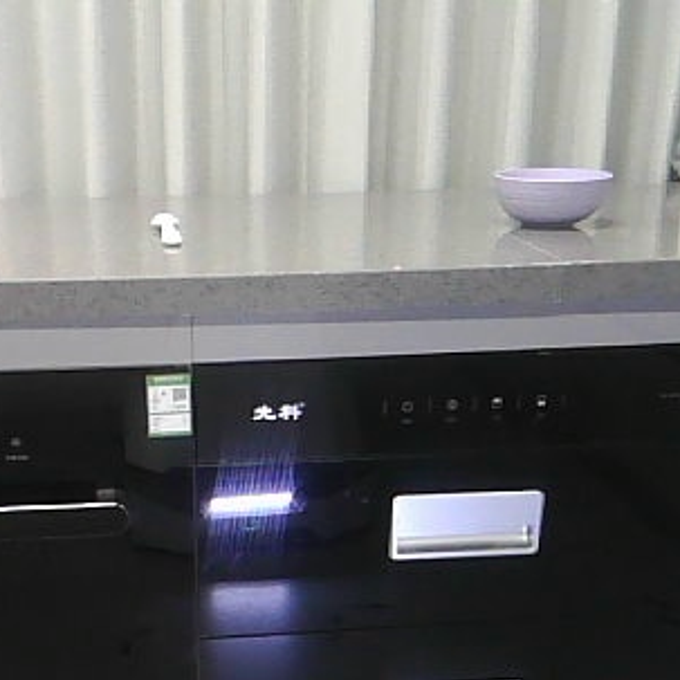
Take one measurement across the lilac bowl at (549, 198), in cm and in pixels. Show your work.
Real span: about 11.6 cm
Edges: (499, 198), (604, 198)
Apparent span = 604 - 499 = 105 px
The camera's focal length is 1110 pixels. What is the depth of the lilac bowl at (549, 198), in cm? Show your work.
Depth = focal length * real span / apparent span = 1110 * 11.6 / 105 = 122.6 cm
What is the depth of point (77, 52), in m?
1.605
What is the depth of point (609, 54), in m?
1.640
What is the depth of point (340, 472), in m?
1.172
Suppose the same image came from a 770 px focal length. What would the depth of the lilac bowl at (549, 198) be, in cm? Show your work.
Depth = focal length * real span / apparent span = 770 * 11.6 / 105 = 85.1 cm
